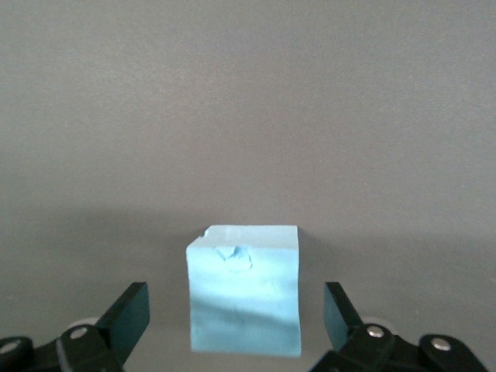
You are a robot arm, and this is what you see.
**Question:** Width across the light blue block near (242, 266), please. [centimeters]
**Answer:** That'd be about 5.7 centimeters.

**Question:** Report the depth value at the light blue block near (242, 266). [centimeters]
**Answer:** Approximately 15.6 centimeters.

